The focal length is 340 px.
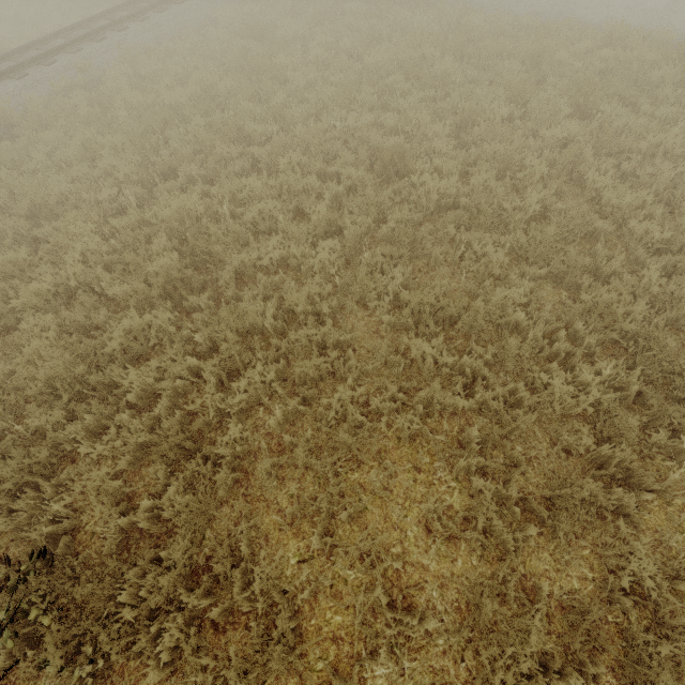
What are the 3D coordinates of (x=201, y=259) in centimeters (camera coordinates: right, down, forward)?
(-241, -142, 586)

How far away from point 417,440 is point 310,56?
10.9 m

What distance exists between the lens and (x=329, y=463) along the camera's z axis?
385cm

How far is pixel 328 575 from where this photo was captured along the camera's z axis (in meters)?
3.35

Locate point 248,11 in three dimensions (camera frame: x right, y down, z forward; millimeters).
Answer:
(-3480, -12309, 12727)

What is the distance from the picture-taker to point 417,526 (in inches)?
138

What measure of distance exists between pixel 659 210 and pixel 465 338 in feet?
12.4

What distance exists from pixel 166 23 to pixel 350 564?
17804 millimetres

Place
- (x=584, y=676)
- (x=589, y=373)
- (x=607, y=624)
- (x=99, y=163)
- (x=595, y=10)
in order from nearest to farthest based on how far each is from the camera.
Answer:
(x=584, y=676) < (x=607, y=624) < (x=589, y=373) < (x=99, y=163) < (x=595, y=10)

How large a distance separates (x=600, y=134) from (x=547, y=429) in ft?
18.1

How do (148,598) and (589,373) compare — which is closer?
(148,598)

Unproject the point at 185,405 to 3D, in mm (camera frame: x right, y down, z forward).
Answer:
(-2066, 825, 4512)

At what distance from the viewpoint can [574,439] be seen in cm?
365

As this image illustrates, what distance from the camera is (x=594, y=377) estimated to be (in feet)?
12.7

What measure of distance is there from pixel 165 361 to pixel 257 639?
10.8 feet

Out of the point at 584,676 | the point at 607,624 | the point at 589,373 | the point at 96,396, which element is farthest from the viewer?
the point at 96,396

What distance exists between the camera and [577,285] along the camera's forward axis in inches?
191

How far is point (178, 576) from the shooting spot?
3.22 meters

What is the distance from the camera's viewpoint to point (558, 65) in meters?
8.35

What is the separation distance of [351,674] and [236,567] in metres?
1.37

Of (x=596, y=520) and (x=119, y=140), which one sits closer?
(x=596, y=520)

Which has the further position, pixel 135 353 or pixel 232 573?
pixel 135 353

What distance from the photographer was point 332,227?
589cm
